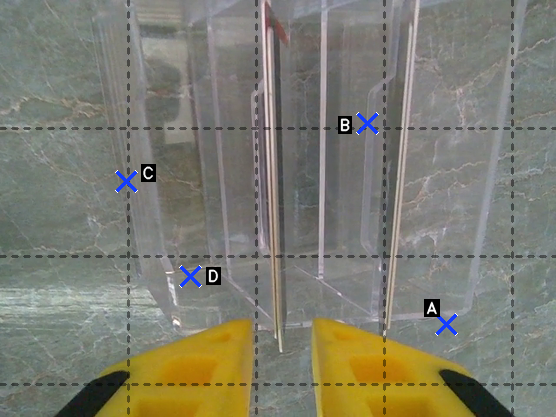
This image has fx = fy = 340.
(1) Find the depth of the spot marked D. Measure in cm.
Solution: 15.6 cm
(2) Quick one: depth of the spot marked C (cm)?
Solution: 13.6 cm
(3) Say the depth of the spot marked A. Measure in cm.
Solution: 21.0 cm
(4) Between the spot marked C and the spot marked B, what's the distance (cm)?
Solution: 10.6 cm
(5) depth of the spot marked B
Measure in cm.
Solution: 15.4 cm
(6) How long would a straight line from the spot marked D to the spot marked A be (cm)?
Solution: 16.0 cm
